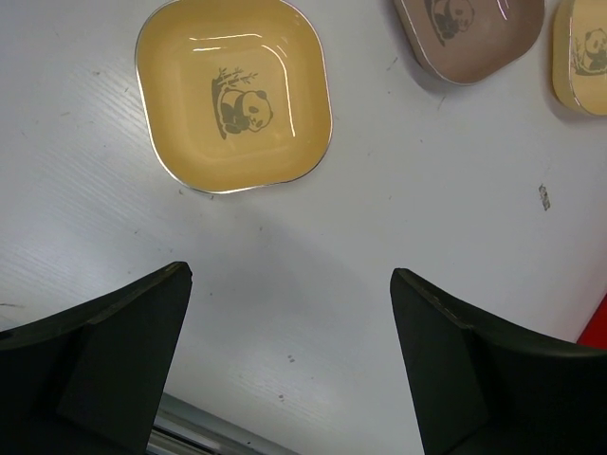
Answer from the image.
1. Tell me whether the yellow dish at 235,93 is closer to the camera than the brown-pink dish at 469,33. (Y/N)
Y
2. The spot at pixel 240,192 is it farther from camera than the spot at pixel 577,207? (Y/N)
N
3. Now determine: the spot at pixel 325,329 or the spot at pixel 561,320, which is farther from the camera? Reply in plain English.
The spot at pixel 561,320, by depth.
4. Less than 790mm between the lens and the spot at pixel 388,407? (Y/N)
Y
